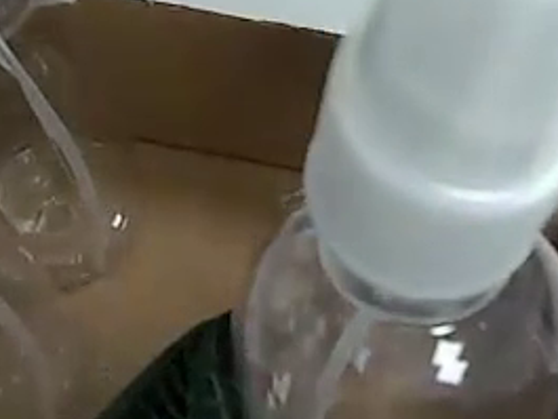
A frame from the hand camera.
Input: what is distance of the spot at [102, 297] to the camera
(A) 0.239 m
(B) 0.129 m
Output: A
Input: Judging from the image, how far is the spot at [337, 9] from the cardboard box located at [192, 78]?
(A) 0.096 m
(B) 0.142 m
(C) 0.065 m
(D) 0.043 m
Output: C
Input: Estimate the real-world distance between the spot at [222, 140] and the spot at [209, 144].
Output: 0.005 m
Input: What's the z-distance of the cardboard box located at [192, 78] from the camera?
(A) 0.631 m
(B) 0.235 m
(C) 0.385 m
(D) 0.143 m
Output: B
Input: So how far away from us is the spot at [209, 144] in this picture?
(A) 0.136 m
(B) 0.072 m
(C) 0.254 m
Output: C
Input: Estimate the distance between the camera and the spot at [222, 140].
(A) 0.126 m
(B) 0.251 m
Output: B
